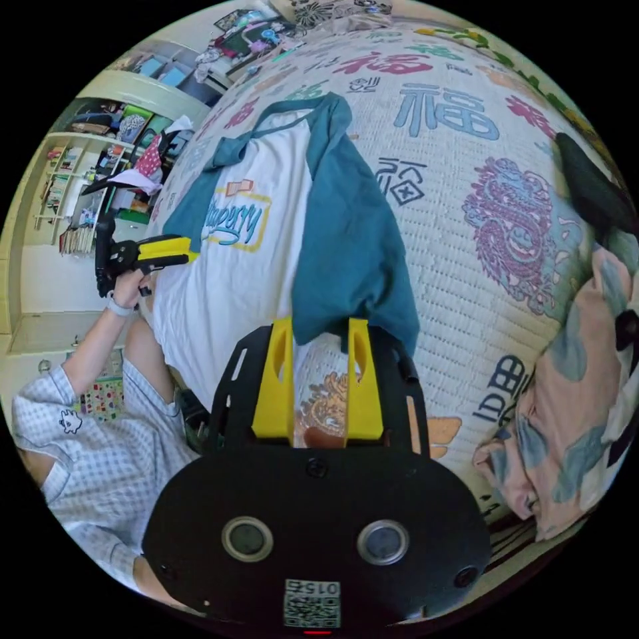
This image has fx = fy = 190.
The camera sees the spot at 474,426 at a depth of 12 centimeters.
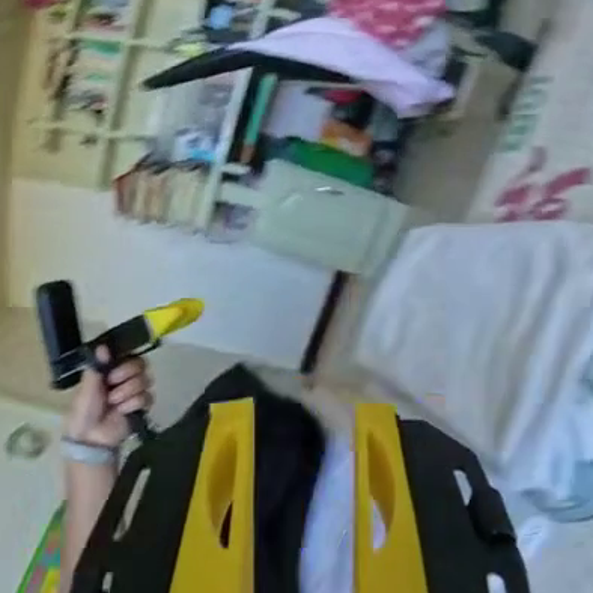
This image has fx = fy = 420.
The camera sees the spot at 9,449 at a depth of 143 centimeters.
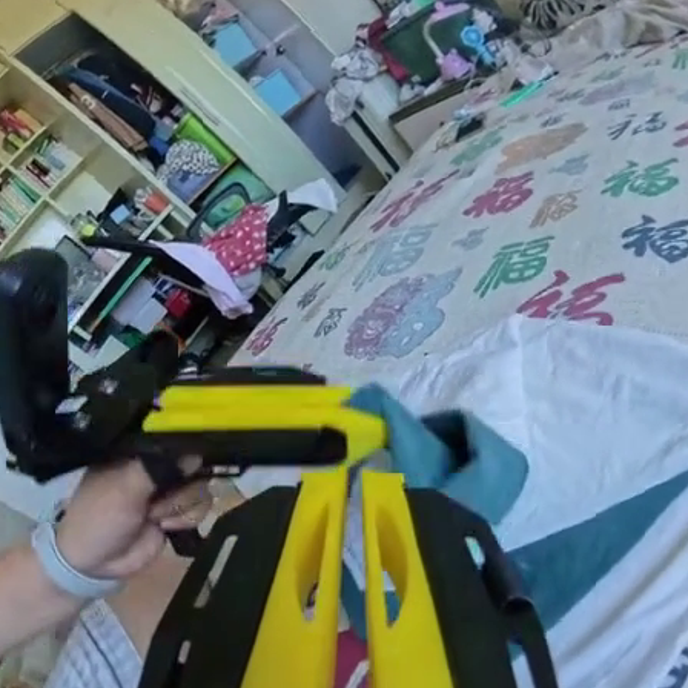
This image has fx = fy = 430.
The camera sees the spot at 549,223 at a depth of 50 centimeters.
